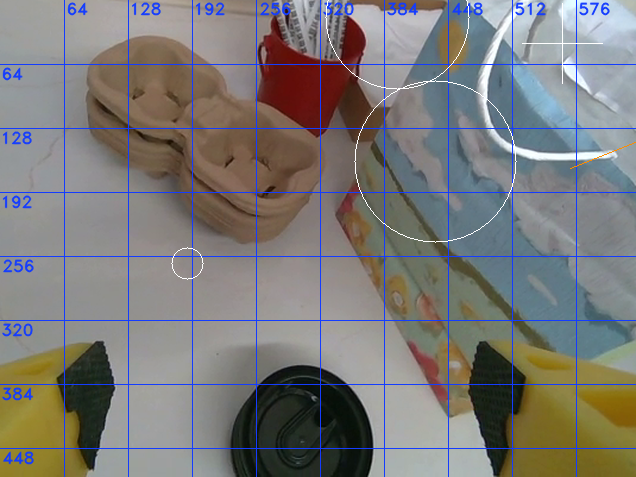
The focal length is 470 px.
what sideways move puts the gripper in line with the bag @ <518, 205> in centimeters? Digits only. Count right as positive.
13.2
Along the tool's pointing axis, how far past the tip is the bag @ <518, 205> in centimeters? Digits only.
16.6
